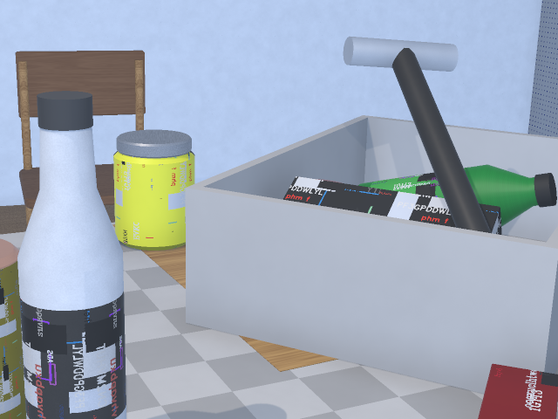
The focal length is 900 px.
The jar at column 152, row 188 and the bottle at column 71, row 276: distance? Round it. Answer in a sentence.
The distance is about 43cm.
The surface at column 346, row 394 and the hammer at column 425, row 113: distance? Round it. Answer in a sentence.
The distance is about 28cm.
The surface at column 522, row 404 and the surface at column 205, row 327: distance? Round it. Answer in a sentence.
The distance is about 29cm.
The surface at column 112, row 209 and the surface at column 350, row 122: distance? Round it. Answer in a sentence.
The distance is about 328cm.
